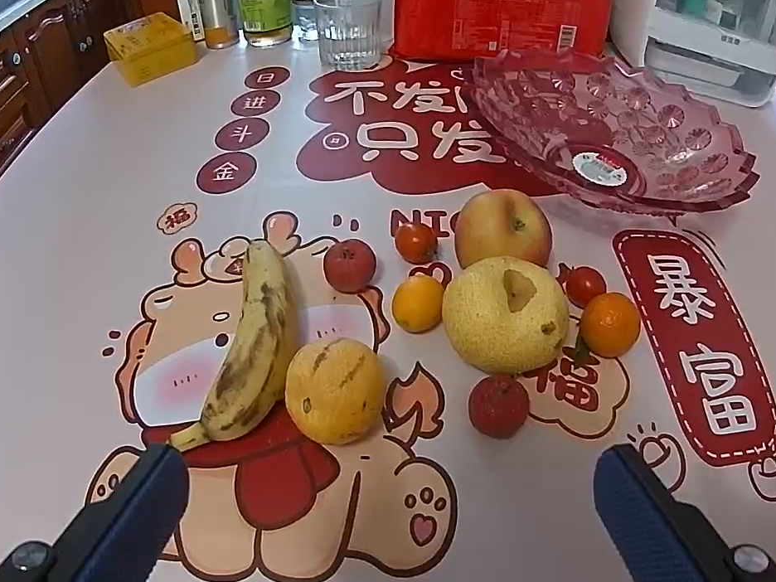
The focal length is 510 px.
Looking from the blemished orange at (334, 391) in the image, is the yellow box at (152, 47) up or down?
[A] down
[B] up
[B]
The red-yellow apple stays put; if you carried the blemished orange at (334, 391) there, would you move it right or left across the image?
[A] left
[B] right
[B]
Would a finger opening of 3.9 inches be too small for the large pale pear?
[A] No
[B] Yes
[A]
Which way, closer to the camera or farther from it, must the yellow box at (152, 47) be carried to arrive at the large pale pear?
[A] farther
[B] closer
[B]
Which horizontal direction should the yellow box at (152, 47) be moved so that it is in the centre of the image, not off to one side?
[A] left
[B] right
[B]
Horizontal direction for moving the large pale pear to the spotted banana? (left/right)
[A] right
[B] left
[B]
Keeping the yellow box at (152, 47) where it is, which way must the mandarin be moved to reach it, right or left?
[A] right
[B] left
[B]
